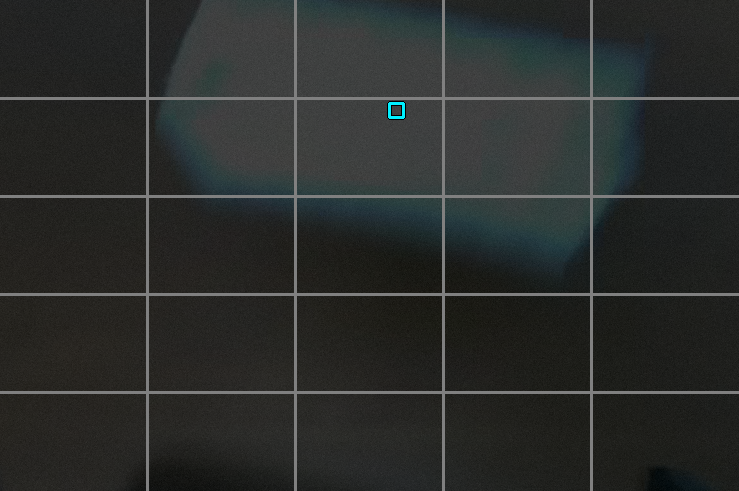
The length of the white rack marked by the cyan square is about 0.216 m.
